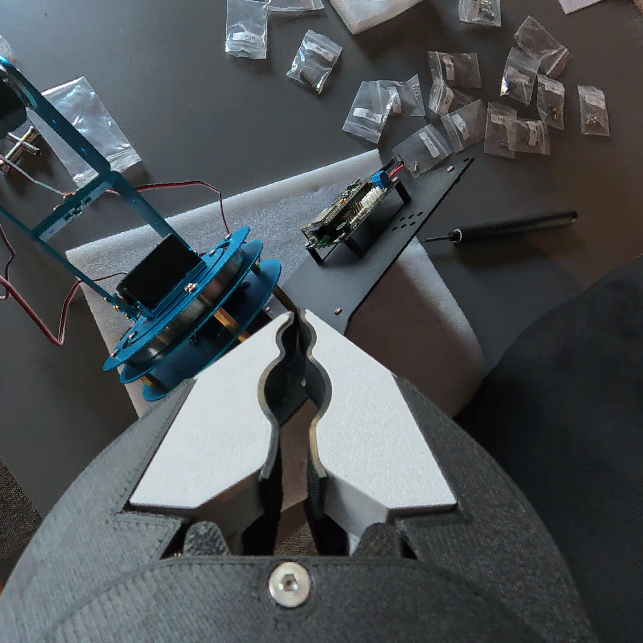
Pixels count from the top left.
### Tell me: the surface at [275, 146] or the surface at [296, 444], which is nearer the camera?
The surface at [296, 444].

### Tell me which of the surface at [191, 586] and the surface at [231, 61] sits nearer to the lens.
The surface at [191, 586].

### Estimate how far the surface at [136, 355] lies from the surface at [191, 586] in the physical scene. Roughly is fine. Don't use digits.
Six inches.

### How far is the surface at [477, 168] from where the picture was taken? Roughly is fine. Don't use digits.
Sixteen inches.

